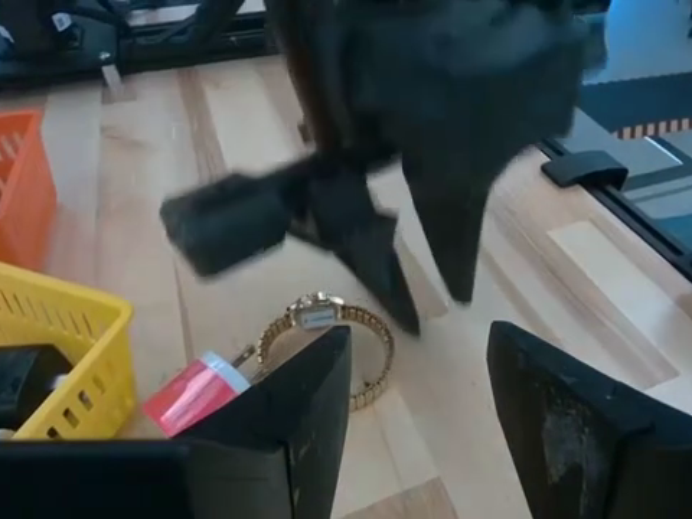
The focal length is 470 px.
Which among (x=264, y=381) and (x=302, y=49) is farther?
(x=302, y=49)

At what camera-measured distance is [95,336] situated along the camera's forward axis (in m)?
0.199

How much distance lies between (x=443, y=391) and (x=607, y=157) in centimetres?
23.0

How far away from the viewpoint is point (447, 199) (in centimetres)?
20.7

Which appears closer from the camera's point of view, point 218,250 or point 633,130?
point 218,250

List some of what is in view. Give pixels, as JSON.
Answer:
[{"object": "watch band", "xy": [369, 317]}]

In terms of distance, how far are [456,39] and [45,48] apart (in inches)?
17.84

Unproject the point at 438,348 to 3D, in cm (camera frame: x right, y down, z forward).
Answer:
(4.6, 4.4, 22.9)

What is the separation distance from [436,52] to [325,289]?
0.511ft

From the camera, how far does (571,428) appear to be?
0.220 feet

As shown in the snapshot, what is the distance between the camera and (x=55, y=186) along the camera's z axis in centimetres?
33.8

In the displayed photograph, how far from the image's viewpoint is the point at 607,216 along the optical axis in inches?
11.62

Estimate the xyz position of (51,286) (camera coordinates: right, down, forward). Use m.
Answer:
(-0.115, 0.011, 0.191)

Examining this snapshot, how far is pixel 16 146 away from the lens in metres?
0.301

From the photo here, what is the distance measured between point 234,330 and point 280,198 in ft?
0.373

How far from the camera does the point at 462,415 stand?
204mm

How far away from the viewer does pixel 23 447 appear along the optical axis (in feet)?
0.118

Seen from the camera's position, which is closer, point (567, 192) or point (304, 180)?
point (304, 180)
